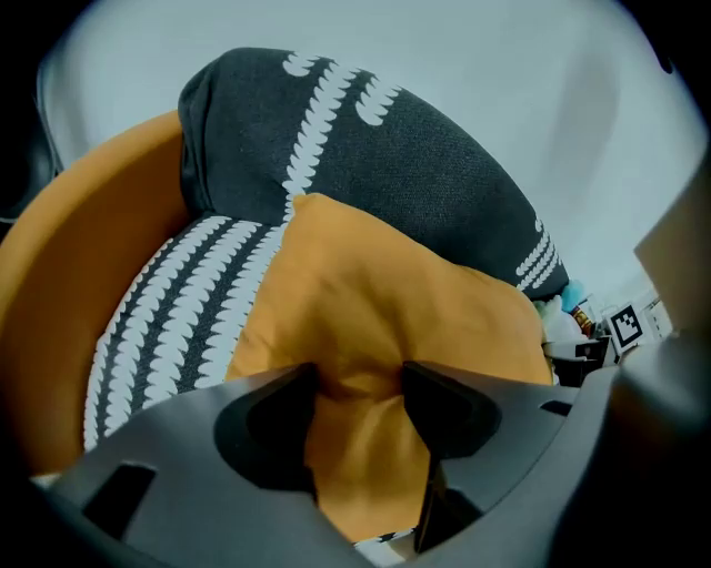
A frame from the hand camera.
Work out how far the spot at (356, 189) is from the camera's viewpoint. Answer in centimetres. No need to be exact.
24 cm.
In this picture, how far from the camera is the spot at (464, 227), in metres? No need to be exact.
0.28 m.
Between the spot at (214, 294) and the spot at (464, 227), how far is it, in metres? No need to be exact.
0.43 m.
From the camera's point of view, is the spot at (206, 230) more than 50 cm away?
Nope.
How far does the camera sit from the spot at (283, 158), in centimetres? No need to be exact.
21 cm.
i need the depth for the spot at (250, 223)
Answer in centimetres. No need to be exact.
27 cm.
